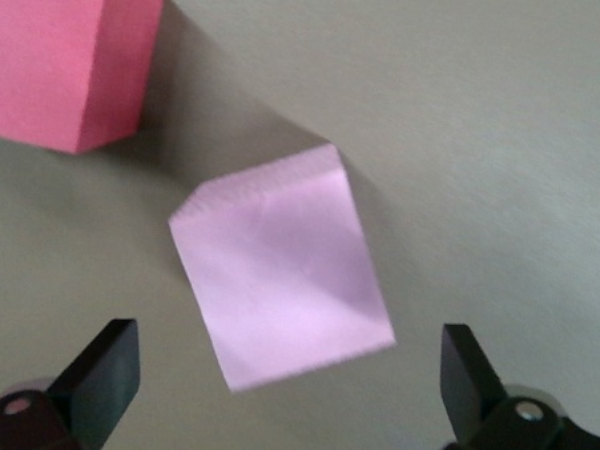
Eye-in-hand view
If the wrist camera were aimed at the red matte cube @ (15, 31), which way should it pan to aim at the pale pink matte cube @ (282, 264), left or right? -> right
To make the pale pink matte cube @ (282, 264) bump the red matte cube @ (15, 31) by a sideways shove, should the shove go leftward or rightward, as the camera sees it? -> leftward
